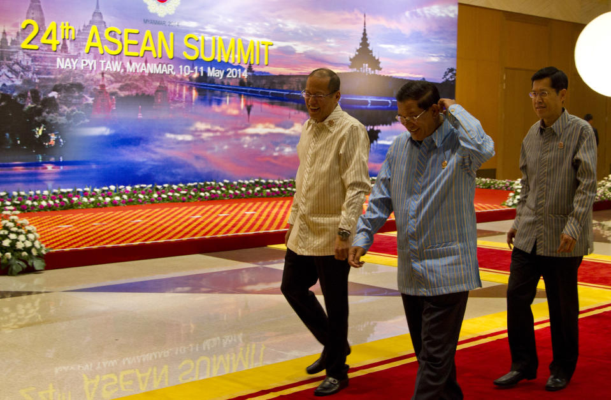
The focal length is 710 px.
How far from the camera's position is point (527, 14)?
17891 millimetres

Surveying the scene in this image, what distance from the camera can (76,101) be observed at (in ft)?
34.9

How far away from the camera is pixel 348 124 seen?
3270 millimetres

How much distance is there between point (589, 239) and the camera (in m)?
3.34

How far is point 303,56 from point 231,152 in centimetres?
250

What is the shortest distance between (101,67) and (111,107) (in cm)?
62

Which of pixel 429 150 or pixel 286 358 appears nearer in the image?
pixel 429 150

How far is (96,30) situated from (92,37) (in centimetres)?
14

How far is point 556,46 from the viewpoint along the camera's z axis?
61.8 feet

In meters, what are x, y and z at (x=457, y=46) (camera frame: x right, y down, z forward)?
(3.53, -3.56, 16.55)

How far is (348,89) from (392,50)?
1.50 metres

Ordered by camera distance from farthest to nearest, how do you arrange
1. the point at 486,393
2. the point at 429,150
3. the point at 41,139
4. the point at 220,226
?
the point at 41,139 → the point at 220,226 → the point at 486,393 → the point at 429,150

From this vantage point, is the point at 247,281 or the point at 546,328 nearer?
the point at 546,328

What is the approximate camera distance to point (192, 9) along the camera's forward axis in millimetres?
11828

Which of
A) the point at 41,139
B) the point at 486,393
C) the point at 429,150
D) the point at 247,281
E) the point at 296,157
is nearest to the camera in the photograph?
the point at 429,150

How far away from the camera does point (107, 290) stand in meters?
5.62

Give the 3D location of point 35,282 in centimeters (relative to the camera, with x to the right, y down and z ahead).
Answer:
(-225, 69, 595)

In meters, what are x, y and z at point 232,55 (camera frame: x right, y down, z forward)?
(-1.26, -2.49, 12.34)

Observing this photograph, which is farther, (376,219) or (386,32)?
(386,32)

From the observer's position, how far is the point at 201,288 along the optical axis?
5711mm

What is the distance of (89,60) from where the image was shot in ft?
35.0

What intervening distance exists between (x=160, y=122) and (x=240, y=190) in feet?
5.79

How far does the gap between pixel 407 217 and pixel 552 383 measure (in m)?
1.21
